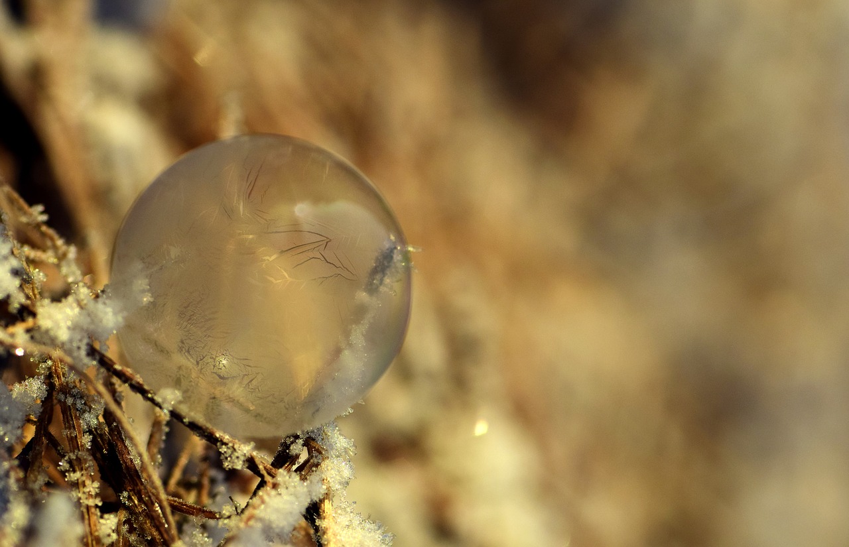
**Estimate the camera's range to the frost-covered stem at x=143, y=467. Report lengths in inches. Number only.**
3

**Say the depth of the dried plant stem at x=190, y=423. Report lengths in inches. Number only.**
3

**Need depth of the translucent sphere from the camera. Report lengths in inches. Number only.**
3

**From the camera, how far is the surface at x=339, y=376 (inches)? Number only.**
3

**Does the gap between the lens and the surface at x=122, y=308 exceed 2 in?**
yep

**How far is the frost-covered stem at x=143, y=467 away from the translucent sphere at x=261, y=285 (inches)? Number only.**
1

**How far is the surface at x=44, y=396 from where the picture was taken (inches)? Number only.**
3

